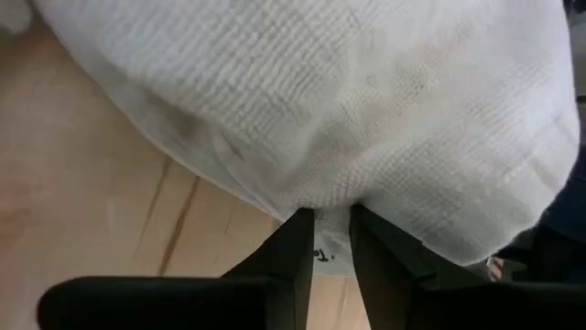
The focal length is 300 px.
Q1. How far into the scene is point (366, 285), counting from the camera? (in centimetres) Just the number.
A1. 8.3

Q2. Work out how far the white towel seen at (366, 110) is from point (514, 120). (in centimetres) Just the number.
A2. 5.0

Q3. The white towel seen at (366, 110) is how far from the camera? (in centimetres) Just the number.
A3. 9.1

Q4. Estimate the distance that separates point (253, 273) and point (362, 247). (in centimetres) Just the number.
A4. 3.9

